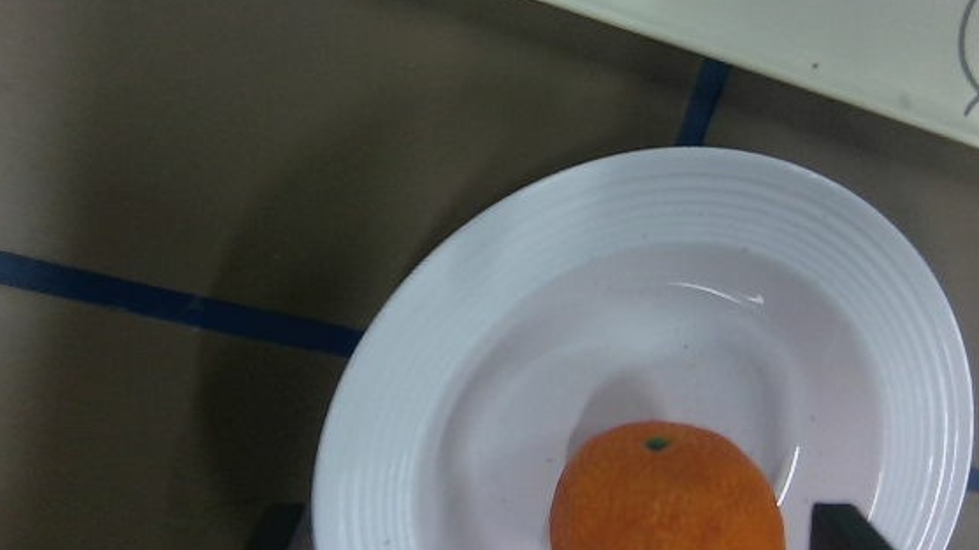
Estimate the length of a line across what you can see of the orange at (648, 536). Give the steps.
True size ≈ 7.3 cm
Endpoints: (551, 536), (783, 536)
Apparent size = 783 − 551 = 232 px
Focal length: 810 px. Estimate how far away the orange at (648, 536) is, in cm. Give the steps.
Distance from the camera = focal length × true size / apparent size = 810 × 7.3 / 232 = 25.5 cm
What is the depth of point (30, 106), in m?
0.249
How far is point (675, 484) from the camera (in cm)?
25.3
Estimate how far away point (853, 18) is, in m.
0.289
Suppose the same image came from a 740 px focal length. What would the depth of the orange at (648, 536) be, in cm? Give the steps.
Distance from the camera = focal length × true size / apparent size = 740 × 7.3 / 232 = 23.3 cm
